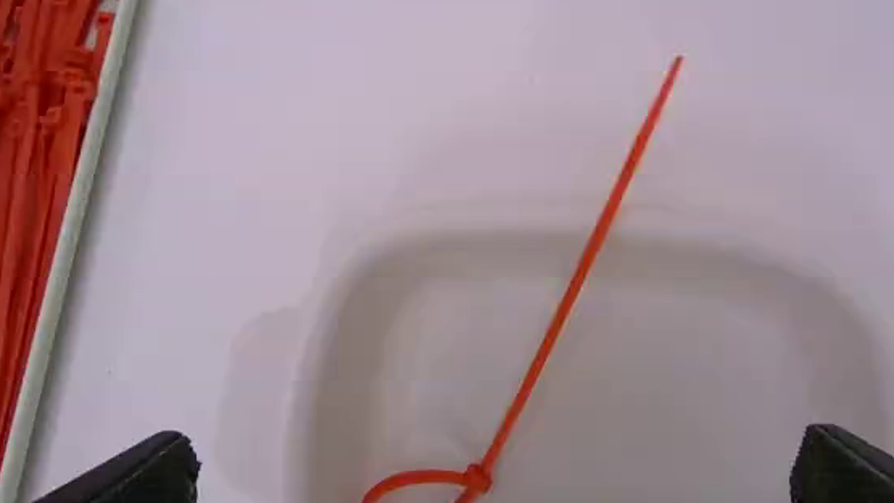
- fingertips to the white plastic container near (x=302, y=373), forward component along the gripper's pointing direction only?
- ~95 millimetres
- Looking at the gripper, is the white plastic container near (x=302, y=373) off to its left or its right?
- Left
